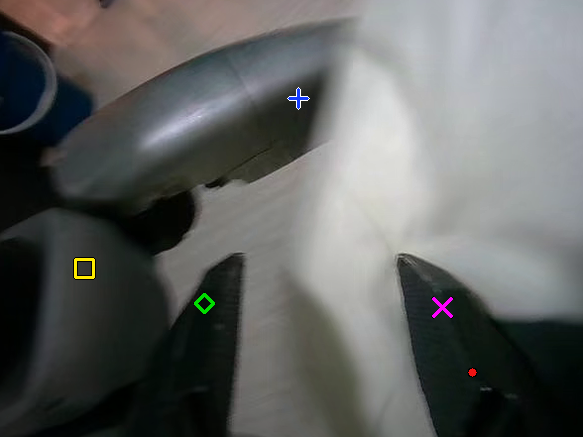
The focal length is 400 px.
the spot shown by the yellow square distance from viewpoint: 17.5 centimeters
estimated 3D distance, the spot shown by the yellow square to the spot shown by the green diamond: 11.3 centimeters
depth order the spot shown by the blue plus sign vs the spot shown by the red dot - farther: the spot shown by the blue plus sign
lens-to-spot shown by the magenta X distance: 8.5 centimeters
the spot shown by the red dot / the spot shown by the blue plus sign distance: 8.2 centimeters
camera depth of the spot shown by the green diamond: 8.8 centimeters
